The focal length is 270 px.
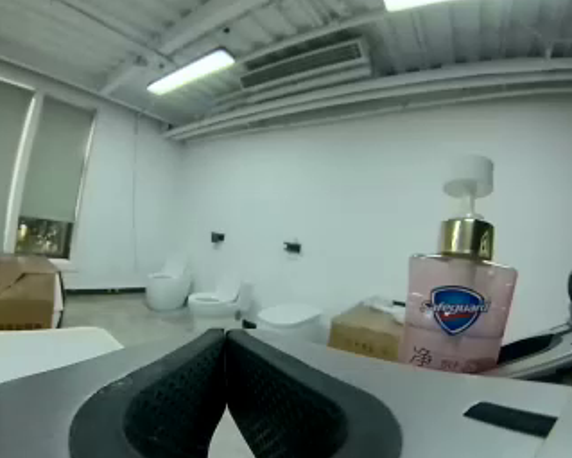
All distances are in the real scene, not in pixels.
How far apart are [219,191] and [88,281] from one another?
2.106m

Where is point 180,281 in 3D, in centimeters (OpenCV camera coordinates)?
(-130.2, 68.4, 321.5)

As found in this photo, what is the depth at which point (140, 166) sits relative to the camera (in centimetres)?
334.5

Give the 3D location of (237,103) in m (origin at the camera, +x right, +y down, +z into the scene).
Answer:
(-0.520, -1.465, 2.910)

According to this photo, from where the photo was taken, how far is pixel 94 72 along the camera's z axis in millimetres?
2335

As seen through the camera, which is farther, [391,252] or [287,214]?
[287,214]

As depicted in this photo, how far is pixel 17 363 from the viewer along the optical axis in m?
0.646

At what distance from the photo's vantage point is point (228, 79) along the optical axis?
2.703 m

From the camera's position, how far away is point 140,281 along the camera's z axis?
11.336 ft

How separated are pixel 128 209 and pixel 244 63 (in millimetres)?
2411

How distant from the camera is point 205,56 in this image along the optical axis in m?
1.851

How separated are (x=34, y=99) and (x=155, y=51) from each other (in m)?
1.808

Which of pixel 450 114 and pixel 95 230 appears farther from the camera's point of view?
pixel 95 230

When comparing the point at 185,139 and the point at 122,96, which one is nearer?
the point at 122,96

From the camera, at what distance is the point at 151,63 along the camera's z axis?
2307 mm

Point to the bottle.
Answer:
(458, 304)

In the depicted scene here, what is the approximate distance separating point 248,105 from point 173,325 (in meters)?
2.578

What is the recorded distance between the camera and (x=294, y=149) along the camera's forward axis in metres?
2.976
